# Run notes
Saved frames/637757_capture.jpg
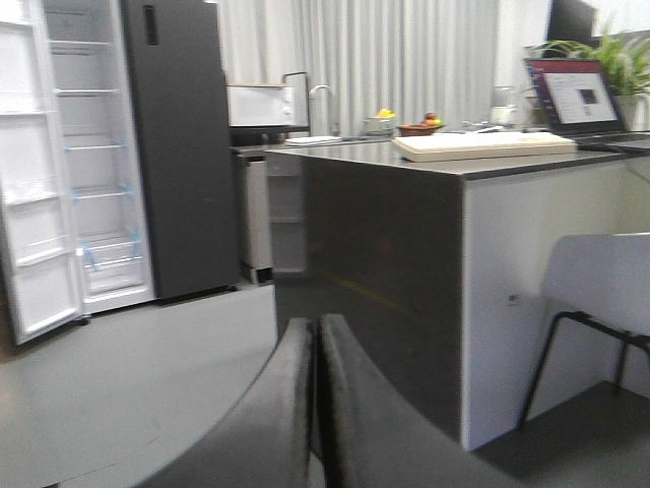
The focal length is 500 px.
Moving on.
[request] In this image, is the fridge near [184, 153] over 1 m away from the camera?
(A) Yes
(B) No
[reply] A
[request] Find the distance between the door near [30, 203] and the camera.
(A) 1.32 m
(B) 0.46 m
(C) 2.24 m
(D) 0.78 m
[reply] C
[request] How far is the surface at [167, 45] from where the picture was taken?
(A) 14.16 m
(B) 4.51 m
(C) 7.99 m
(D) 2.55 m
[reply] D
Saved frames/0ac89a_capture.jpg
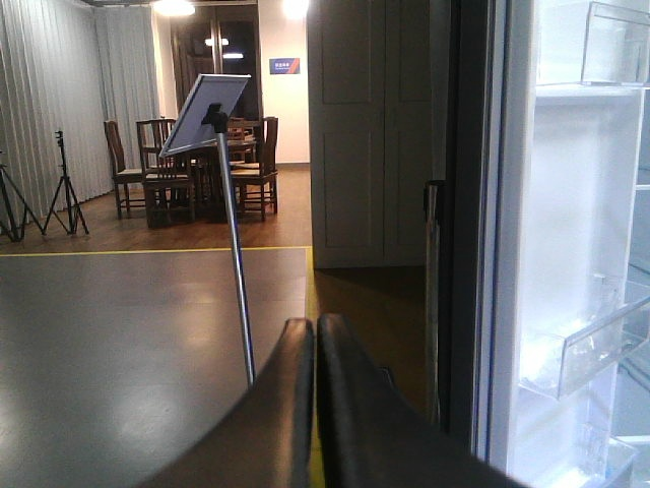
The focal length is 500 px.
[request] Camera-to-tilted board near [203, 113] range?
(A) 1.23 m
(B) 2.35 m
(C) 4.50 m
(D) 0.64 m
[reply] A
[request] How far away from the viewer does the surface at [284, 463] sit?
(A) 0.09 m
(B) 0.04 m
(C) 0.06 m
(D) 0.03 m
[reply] C
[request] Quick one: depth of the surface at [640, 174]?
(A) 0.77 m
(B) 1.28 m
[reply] A
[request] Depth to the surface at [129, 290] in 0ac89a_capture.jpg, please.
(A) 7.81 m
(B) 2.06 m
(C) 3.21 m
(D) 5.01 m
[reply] C
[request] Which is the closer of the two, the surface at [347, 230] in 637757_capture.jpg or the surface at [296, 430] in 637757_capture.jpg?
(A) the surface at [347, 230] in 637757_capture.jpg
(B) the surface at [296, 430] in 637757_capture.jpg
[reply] B
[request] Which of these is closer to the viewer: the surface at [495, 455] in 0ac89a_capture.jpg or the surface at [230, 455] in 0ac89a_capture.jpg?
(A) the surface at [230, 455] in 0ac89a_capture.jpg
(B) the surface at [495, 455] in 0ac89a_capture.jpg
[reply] A
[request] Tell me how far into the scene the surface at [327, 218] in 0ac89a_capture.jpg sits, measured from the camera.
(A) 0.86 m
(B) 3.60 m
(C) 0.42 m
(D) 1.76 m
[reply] B
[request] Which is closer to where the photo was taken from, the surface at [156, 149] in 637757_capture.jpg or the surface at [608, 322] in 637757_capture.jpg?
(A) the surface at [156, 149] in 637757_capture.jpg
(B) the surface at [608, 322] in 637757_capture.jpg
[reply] B
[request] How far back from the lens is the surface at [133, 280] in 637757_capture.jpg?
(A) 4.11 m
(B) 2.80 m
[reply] B
